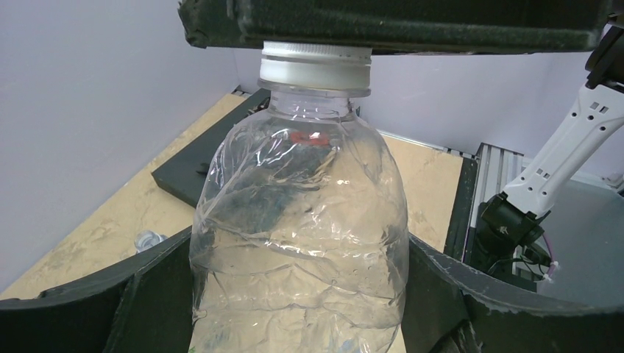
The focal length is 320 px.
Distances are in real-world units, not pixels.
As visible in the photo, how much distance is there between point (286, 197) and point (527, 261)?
0.63 m

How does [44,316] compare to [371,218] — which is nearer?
[44,316]

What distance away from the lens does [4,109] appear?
0.50 metres

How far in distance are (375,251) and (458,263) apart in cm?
2.5

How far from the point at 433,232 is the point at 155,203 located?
594mm

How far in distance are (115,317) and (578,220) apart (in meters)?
0.82

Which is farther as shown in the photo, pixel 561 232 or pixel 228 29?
pixel 561 232

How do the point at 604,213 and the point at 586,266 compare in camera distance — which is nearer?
the point at 586,266

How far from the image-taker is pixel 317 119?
3.57 inches

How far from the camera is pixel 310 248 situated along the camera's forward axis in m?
0.09

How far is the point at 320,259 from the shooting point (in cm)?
9.3

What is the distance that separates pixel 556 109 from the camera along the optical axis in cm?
66.9

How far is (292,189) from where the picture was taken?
0.298 feet

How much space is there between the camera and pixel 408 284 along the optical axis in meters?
0.11

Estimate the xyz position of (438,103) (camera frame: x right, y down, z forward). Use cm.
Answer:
(30.0, -18.2, 77.3)

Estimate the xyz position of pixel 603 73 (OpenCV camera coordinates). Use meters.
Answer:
(0.341, -0.123, 0.372)

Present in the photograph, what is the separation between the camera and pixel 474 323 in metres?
0.07
